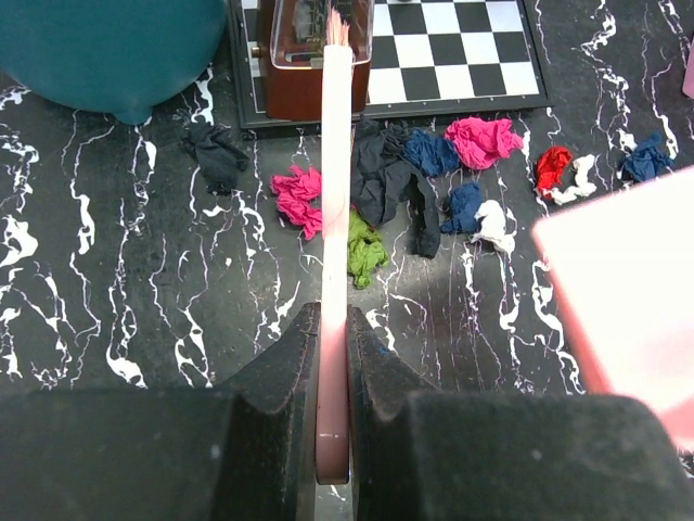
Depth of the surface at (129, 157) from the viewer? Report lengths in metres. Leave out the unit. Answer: 0.380
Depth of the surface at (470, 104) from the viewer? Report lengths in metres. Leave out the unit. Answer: 0.415
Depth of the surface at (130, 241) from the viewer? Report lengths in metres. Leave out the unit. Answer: 0.368
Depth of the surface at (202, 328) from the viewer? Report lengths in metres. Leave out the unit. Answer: 0.364
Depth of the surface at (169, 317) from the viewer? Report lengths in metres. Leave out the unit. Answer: 0.362
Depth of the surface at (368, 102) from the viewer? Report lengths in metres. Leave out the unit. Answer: 0.400
